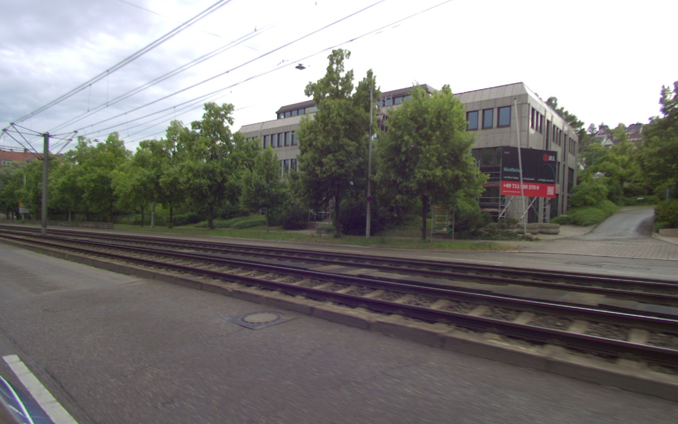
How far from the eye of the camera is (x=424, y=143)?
2054cm

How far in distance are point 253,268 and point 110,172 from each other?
50.4 metres

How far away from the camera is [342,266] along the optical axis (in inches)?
428

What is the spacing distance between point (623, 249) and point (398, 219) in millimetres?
15460

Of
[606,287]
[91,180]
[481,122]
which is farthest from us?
[91,180]

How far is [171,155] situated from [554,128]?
3947cm

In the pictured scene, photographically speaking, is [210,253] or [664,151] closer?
[210,253]

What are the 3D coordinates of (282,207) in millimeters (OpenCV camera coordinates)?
(-4489, -364, 30593)

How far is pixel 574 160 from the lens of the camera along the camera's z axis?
46902 mm

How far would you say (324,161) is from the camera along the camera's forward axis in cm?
2242

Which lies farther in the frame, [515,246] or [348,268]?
[515,246]

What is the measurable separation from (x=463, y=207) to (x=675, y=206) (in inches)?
560

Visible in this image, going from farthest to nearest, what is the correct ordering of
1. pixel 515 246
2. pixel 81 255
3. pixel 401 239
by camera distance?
pixel 401 239
pixel 515 246
pixel 81 255

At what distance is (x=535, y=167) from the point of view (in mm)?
25830

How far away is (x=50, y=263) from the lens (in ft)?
39.8

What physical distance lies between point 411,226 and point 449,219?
8096mm

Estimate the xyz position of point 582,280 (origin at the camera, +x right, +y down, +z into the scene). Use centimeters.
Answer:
(521, 142, 852)

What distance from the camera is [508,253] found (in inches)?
722

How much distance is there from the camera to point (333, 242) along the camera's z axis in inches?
963

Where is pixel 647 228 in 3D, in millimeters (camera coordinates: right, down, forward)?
(21818, 1168, 28242)

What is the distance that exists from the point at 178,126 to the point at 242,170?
11.3 metres

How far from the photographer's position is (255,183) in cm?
2931

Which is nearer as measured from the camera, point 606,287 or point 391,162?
point 606,287
